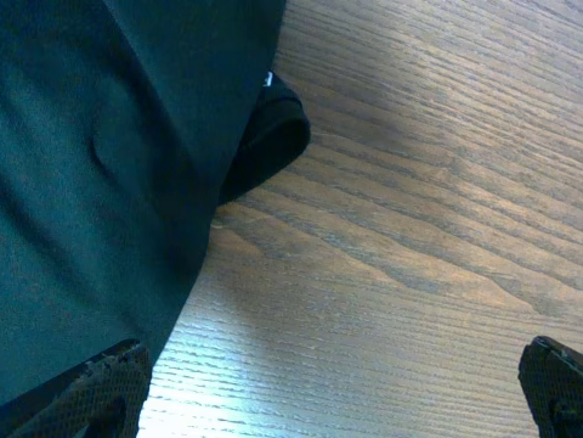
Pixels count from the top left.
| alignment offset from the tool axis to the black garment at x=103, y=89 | left 93 mm, up 50 mm |
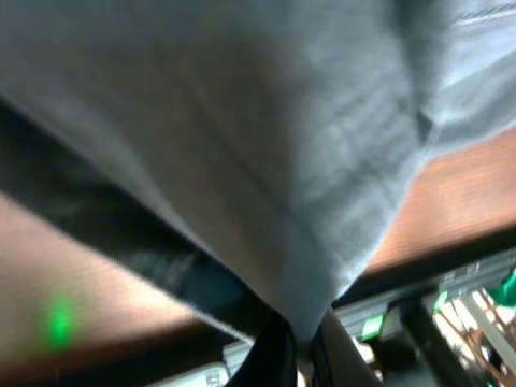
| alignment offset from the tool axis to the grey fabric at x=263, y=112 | left 16 mm, up 39 mm |
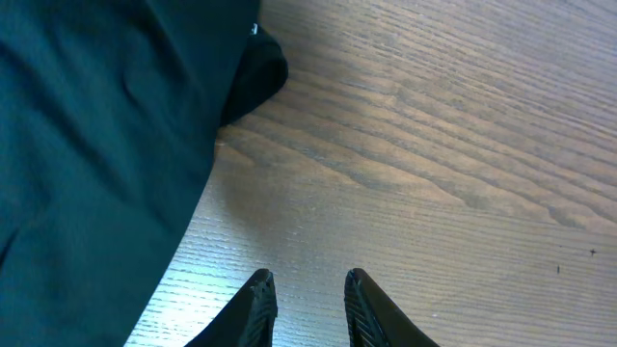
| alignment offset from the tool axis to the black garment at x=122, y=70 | left 99 mm, up 49 mm |
